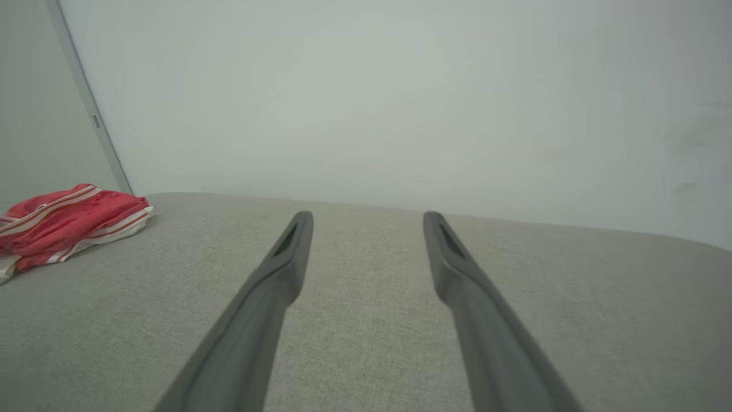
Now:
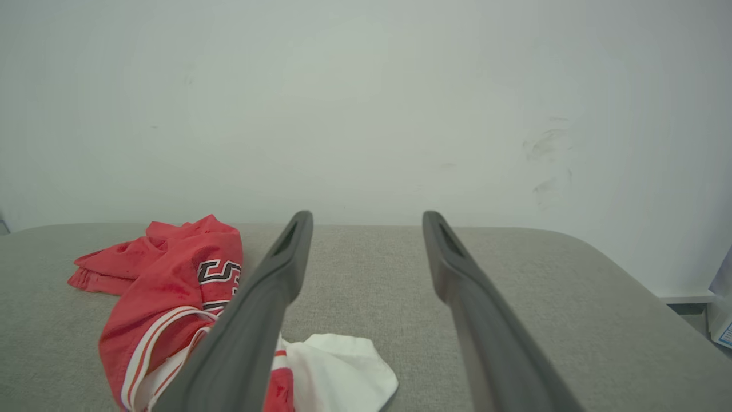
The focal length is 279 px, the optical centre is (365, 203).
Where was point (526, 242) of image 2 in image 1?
[676, 252]
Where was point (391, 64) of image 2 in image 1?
[510, 36]
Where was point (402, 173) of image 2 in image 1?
[508, 160]
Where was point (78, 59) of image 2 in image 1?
[197, 43]
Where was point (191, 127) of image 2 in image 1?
[292, 107]
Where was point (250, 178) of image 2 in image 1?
[344, 159]
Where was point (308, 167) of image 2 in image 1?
[403, 150]
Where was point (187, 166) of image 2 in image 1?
[286, 145]
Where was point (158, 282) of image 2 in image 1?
hidden
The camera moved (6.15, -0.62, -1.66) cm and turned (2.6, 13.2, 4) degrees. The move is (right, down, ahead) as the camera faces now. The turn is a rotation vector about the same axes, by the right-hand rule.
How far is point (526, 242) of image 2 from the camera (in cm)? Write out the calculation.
Match in image 1: (676, 252)
Lens distortion: too large to triangulate
Depth: about 42.9 cm
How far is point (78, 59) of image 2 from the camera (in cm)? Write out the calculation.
Match in image 1: (197, 43)
Lens distortion: too large to triangulate
Depth: about 56.4 cm
